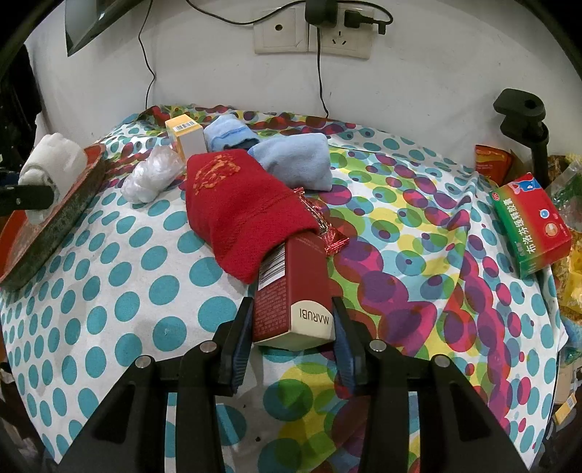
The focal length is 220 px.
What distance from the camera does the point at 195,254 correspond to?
0.155 meters

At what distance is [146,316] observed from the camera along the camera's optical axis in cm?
12.2

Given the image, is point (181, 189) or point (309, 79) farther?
point (309, 79)

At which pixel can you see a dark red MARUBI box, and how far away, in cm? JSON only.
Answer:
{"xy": [291, 284], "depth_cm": 9.6}

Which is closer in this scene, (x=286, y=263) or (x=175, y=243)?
(x=286, y=263)

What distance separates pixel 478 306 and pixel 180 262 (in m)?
0.226

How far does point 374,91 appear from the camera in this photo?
24.0 centimetres

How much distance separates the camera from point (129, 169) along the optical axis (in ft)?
0.819

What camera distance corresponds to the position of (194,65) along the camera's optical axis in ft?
0.916

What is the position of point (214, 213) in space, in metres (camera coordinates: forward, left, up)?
(0.117, 0.042, 0.019)

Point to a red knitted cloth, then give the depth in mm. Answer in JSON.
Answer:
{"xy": [236, 204], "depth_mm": 118}

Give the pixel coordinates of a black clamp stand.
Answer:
[524, 116]

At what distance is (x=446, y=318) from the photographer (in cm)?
11.7

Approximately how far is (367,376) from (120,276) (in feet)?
0.596

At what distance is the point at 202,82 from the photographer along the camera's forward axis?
0.304m

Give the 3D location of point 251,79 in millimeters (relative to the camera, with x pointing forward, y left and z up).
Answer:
(284, 62, 271)

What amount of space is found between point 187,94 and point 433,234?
46.4 cm

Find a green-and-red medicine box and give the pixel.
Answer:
(531,226)

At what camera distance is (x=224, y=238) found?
0.118 m

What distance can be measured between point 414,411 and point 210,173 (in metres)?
0.185

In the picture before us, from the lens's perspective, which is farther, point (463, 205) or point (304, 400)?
point (463, 205)

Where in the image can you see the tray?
(55, 226)
